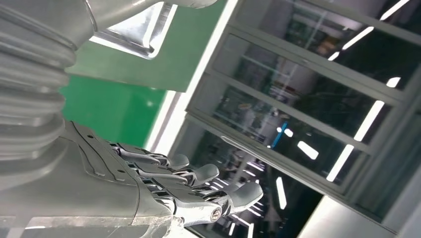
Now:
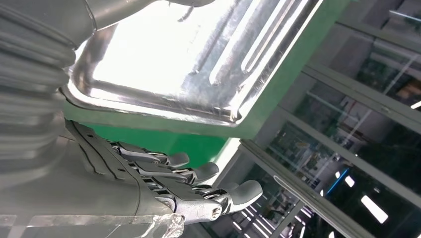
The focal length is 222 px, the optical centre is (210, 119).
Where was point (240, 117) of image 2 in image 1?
[152, 50]
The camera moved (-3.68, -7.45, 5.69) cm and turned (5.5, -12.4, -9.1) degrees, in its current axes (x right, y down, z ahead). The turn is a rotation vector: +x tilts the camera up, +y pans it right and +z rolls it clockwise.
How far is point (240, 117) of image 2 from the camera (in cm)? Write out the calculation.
Same point in image 1: (152, 50)
Lens distortion: small
With the camera's turn undone = (152, 50) rotated by (-5.5, 12.4, 9.1) degrees = (211, 70)
Shift in y = 70 - 117 = -47 px
Pixels from centre = 70 - 119 = -49 px
Depth = (focal length · move down - pixels from centre · move ahead) / shift = (222 · (-7.45) - (-49) · 5.69) / (-47) = (-1653.9 - (-278.81)) / (-47) = -1375.09 / (-47) = 29.3 cm
